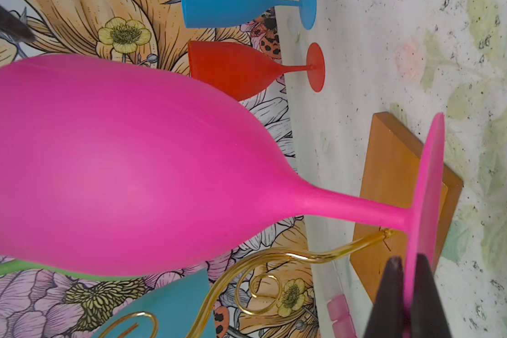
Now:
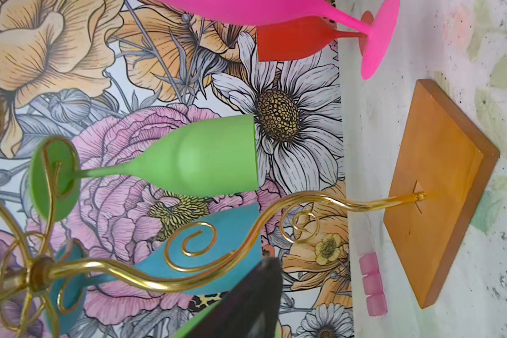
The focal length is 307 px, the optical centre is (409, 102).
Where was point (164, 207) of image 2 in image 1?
[85, 288]
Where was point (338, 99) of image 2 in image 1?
[289, 134]
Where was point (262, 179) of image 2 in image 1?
hidden
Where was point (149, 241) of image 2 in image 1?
[66, 334]
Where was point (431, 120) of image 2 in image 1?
[391, 154]
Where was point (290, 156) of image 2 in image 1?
hidden
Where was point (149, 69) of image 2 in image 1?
hidden
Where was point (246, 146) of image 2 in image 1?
hidden
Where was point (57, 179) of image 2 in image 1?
out of view
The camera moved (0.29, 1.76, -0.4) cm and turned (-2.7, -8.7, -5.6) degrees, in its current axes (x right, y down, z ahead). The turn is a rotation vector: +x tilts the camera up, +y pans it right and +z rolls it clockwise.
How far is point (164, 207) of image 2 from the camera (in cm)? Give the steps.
Same point in image 1: (85, 288)
Lens distortion: small, but non-square pixels can throw off triangulation
Estimated depth ≈ 54.5 cm
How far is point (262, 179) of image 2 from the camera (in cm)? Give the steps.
Same point in image 1: hidden, so can't triangulate
Estimated depth ≈ 61.7 cm
